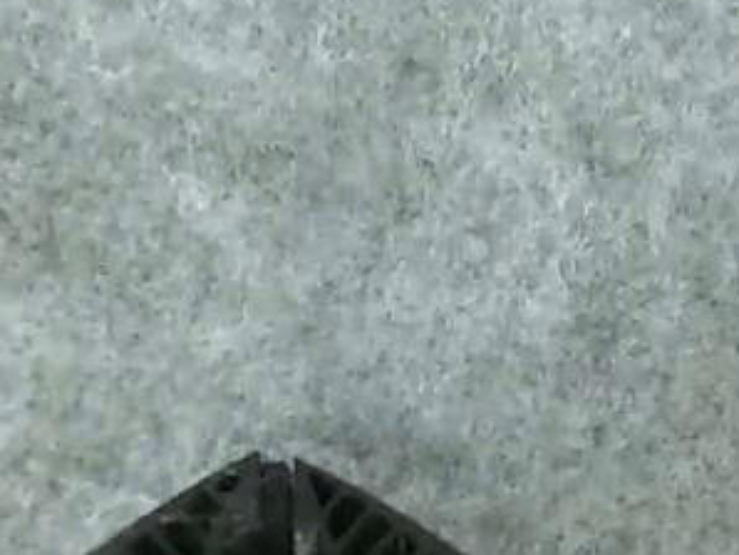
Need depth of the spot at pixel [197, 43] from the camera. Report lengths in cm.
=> I'd say 14.0 centimeters.
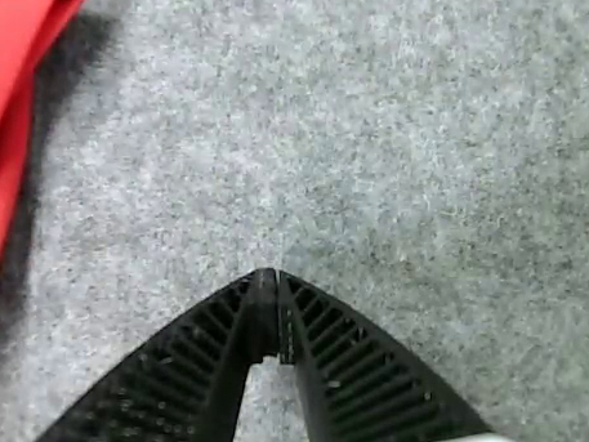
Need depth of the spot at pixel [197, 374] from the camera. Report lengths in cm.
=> I'd say 9.4 centimeters.
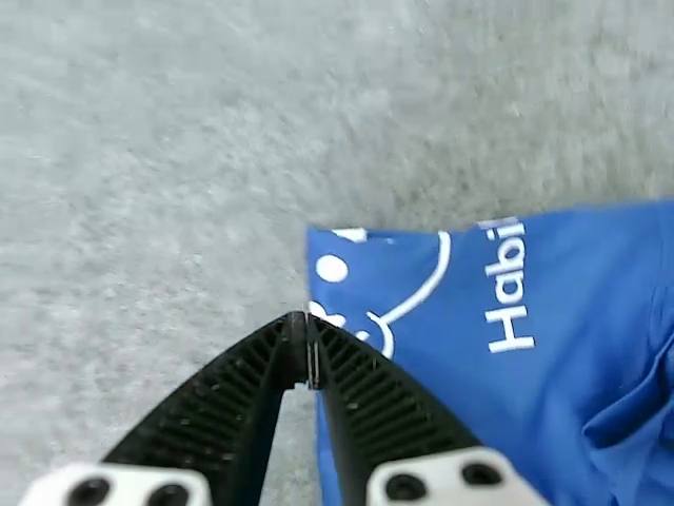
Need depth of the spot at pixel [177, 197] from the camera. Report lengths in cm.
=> I'd say 21.1 centimeters.
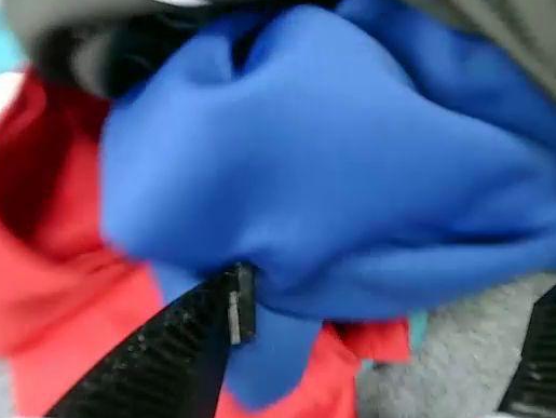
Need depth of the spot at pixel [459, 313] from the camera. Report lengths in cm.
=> I'd say 18.3 centimeters.
